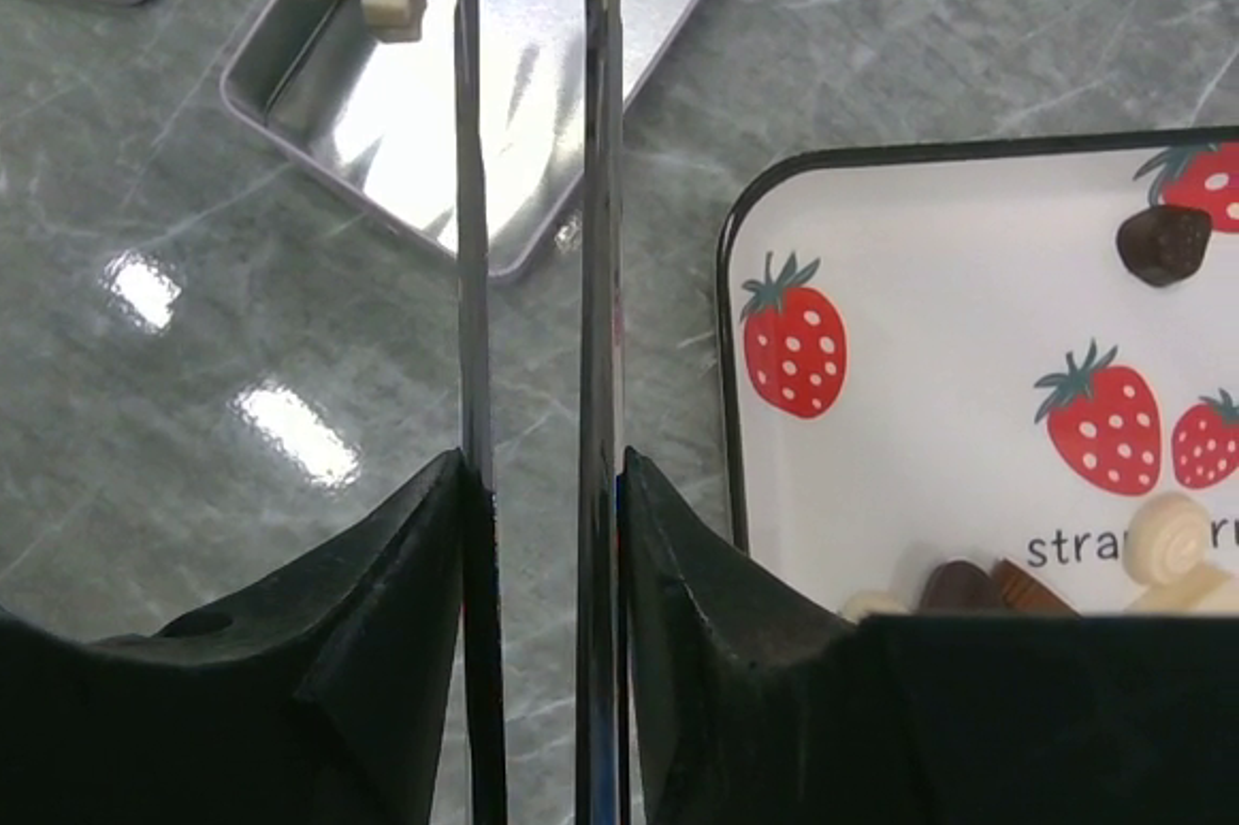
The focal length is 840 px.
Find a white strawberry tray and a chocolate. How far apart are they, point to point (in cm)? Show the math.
White strawberry tray: at (956, 382), depth ≈ 33.2 cm
Chocolate: at (1161, 244), depth ≈ 32.5 cm
Difference in the image plane ≈ 9.5 cm
Depth difference = 33.2 - 32.5 = 0.7 cm
Total distance = √(difference in the image plane² + depth difference²) = √(9.5² + 0.7²) = 9.5 cm
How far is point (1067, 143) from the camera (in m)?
0.32
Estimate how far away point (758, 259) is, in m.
0.32
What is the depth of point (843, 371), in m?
0.33
